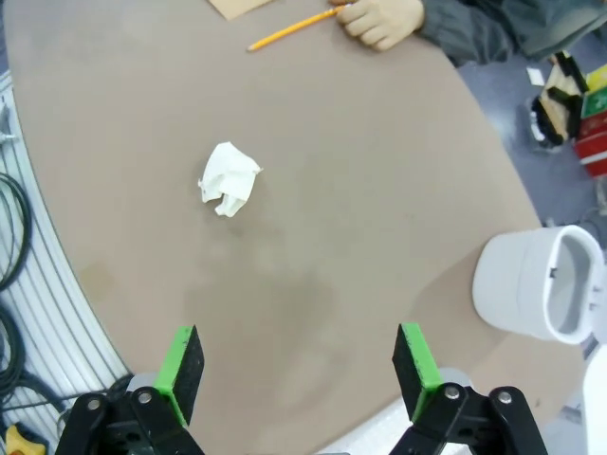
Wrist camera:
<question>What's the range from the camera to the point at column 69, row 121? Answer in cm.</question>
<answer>approximately 35.5 cm</answer>
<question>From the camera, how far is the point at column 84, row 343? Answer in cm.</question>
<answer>approximately 46.8 cm</answer>
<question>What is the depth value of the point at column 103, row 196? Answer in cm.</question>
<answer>approximately 35.9 cm</answer>
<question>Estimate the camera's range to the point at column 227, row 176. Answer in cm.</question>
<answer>approximately 35.0 cm</answer>
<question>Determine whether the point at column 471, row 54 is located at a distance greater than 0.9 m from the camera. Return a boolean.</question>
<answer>false</answer>
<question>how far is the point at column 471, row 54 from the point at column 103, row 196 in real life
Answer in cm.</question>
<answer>approximately 56.9 cm</answer>
